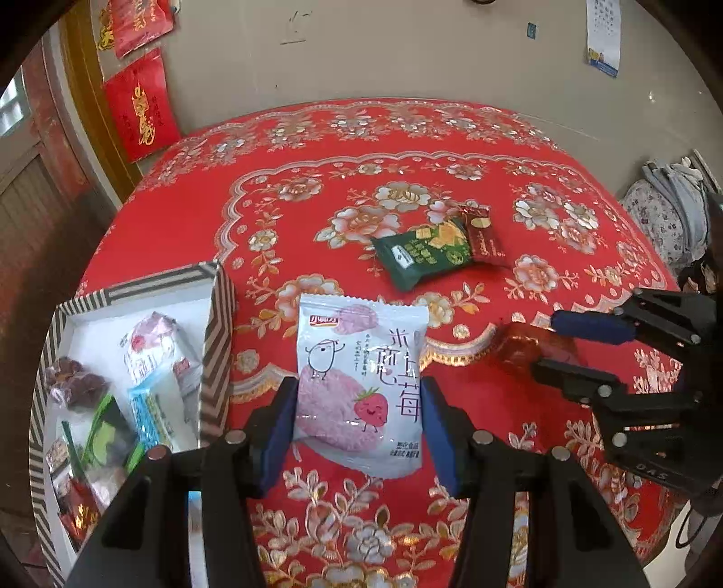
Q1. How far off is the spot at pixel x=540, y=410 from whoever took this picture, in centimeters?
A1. About 14.8 cm.

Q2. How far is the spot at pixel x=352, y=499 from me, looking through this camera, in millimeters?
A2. Its depth is about 128 mm.

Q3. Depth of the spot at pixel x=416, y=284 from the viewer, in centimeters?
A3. That's 19.8 cm.

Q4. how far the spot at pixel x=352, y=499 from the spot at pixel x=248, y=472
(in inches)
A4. 3.5 in

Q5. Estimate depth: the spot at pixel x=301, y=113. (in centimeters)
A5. The camera is 42.9 cm from the spot at pixel x=301, y=113.

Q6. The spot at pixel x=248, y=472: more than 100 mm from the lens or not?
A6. no

